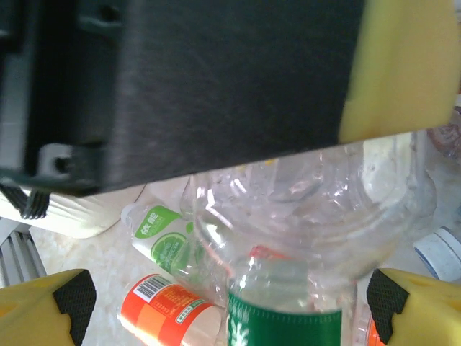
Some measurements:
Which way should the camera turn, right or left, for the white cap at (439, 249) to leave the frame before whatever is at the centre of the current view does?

Left.

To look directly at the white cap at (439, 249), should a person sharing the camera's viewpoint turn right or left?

Right.

